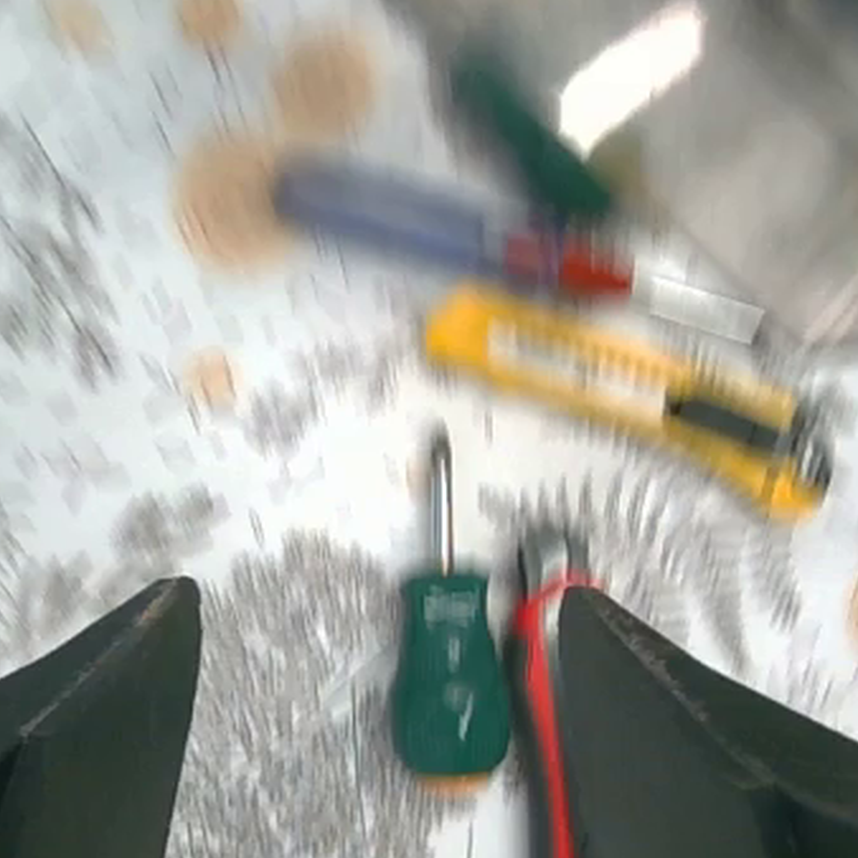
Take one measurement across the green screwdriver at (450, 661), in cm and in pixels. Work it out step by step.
Actual span ≈ 9.5 cm
Opposite edges: (450, 450), (450, 788)
Apparent span = 788 − 450 = 338 px
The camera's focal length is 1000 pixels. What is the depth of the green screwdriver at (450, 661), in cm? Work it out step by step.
Distance from the camera = focal length × actual span / apparent span = 1000 × 9.5 / 338 = 28.1 cm
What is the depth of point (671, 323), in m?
0.298
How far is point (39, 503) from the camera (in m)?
0.282
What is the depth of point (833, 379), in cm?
30.3
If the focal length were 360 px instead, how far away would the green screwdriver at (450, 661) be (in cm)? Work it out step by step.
Distance from the camera = focal length × actual span / apparent span = 360 × 9.5 / 338 = 10.1 cm
